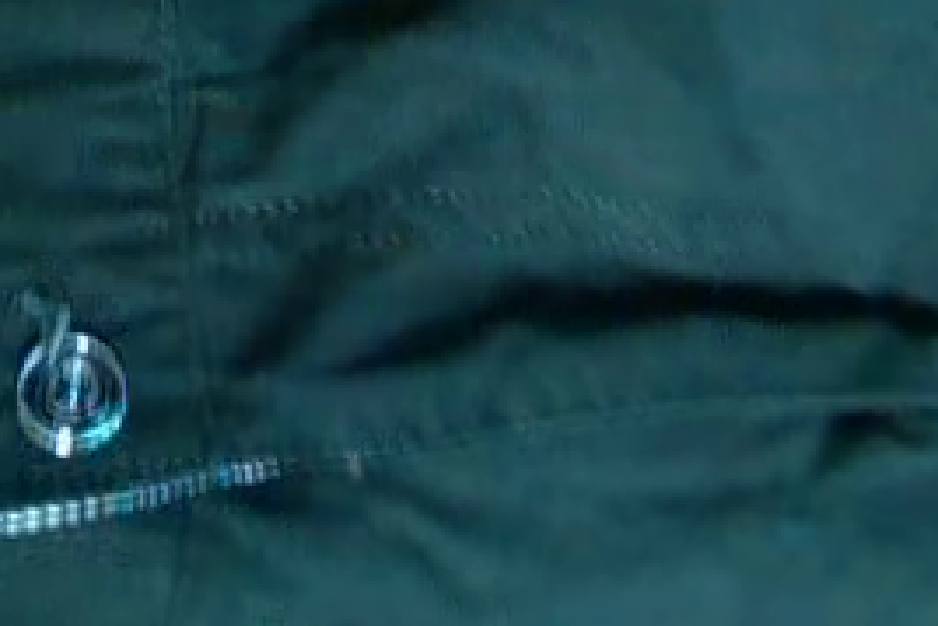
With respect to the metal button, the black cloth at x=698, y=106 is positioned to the right in the frame.
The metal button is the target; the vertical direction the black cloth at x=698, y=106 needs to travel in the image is down.
